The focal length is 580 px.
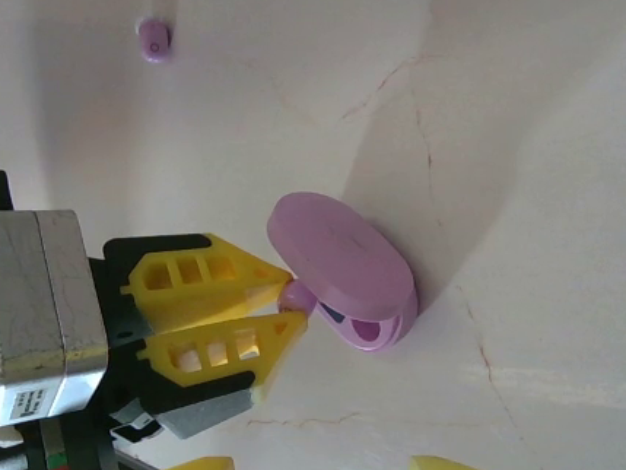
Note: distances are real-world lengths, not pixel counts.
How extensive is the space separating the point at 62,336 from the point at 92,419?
0.195ft

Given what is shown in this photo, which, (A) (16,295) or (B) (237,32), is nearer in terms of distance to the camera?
(A) (16,295)

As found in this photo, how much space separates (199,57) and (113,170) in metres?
0.129

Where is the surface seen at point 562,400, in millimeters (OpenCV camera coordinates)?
(84, 56, 188)

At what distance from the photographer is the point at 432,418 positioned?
23.0 centimetres

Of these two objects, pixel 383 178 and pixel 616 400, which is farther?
pixel 383 178

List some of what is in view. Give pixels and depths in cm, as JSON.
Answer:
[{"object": "case", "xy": [353, 280], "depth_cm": 18.8}]

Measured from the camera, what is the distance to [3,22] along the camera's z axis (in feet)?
1.573

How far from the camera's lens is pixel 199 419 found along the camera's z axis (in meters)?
0.195

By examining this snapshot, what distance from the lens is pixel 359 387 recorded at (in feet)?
0.843

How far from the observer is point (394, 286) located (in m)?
0.195

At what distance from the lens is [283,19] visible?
249 mm

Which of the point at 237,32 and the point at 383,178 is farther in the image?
the point at 237,32

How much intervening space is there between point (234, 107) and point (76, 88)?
177 mm

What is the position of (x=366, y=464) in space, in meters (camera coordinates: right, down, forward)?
(0.026, 0.109, 0.264)

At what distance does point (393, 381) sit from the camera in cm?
24.2

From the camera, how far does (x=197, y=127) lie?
1.014 feet

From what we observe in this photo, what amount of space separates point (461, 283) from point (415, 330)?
31 millimetres
